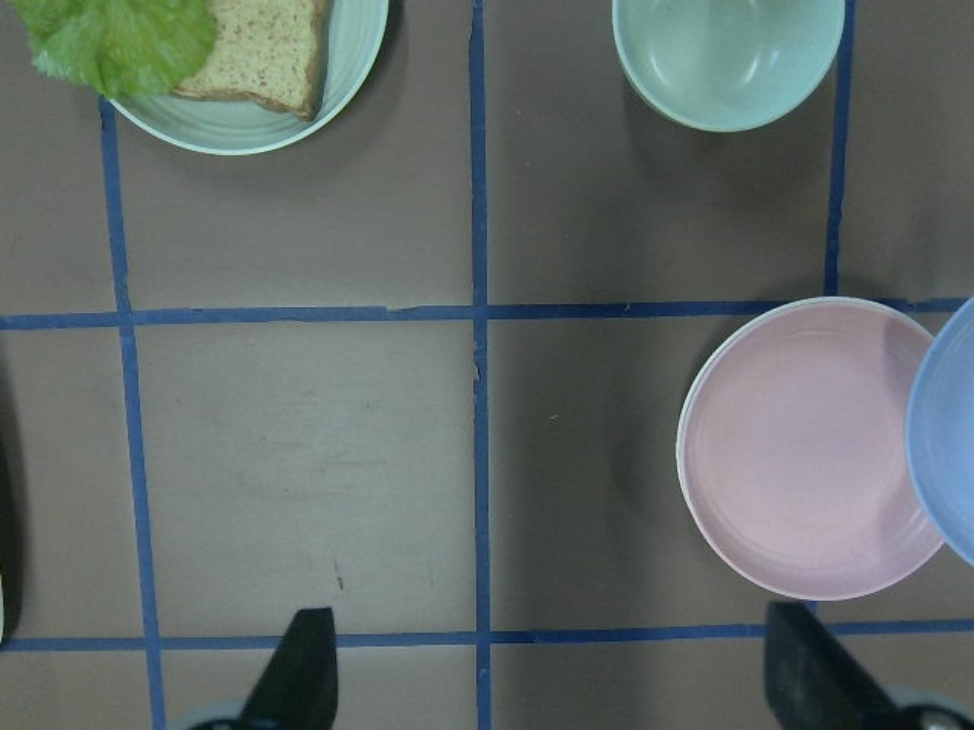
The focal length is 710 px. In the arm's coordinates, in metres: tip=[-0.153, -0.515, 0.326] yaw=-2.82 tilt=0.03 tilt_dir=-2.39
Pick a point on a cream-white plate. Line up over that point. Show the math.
Cream-white plate: at (215, 128)
Spot straight below the gripper: (500, 401)
Offset right in the image ≈ -0.180 m
Offset up in the image ≈ 0.184 m
Image right, in the arm's axes = (cos(yaw), sin(yaw)) = (cos(-2.82), sin(-2.82)) = (-0.949, -0.316)
Image up, in the arm's axes = (-sin(yaw), cos(yaw)) = (0.316, -0.949)
Move = offset right × image right + offset up × image up = -0.180 × (-0.949, -0.316) + 0.184 × (0.316, -0.949) = (0.229, -0.118) m
Goal = tip + move = (-0.153, -0.515) + (0.229, -0.118) = (0.076, -0.633) m
Length of the move = √(0.229² + (-0.118)²) = 0.258 m
Lined up to begin with (within 0.02 m)? 0.258 ≥ 0.02, so no
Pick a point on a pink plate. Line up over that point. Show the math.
Pink plate: at (796, 482)
Spot straight below the gripper: (500, 401)
Offset right in the image ≈ 0.208 m
Offset up in the image ≈ -0.063 m
Image right, in the arm's axes = (cos(yaw), sin(yaw)) = (cos(-2.82), sin(-2.82)) = (-0.949, -0.316)
Image up, in the arm's axes = (-sin(yaw), cos(yaw)) = (0.316, -0.949)
Move = offset right × image right + offset up × image up = 0.208 × (-0.949, -0.316) + (-0.063) × (0.316, -0.949) = (-0.217, -0.006) m
Goal = tip + move = (-0.153, -0.515) + (-0.217, -0.006) = (-0.370, -0.521) m
Length of the move = √((-0.217)² + (-0.006)²) = 0.217 m
Lined up to begin with (within 0.02 m)? 0.217 ≥ 0.02, so no
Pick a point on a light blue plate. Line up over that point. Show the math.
Light blue plate: at (941, 399)
Spot straight below the gripper: (500, 401)
Offset right in the image ≈ 0.273 m
Offset up in the image ≈ 0.003 m
Image right, in the arm's axes = (cos(yaw), sin(yaw)) = (cos(-2.82), sin(-2.82)) = (-0.949, -0.316)
Image up, in the arm's axes = (-sin(yaw), cos(yaw)) = (0.316, -0.949)
Move = offset right × image right + offset up × image up = 0.273 × (-0.949, -0.316) + 0.003 × (0.316, -0.949) = (-0.258, -0.089) m
Goal = tip + move = (-0.153, -0.515) + (-0.258, -0.089) = (-0.411, -0.604) m
Length of the move = √((-0.258)² + (-0.089)²) = 0.273 m
Lined up to begin with (within 0.02 m)? 0.273 ≥ 0.02, so no
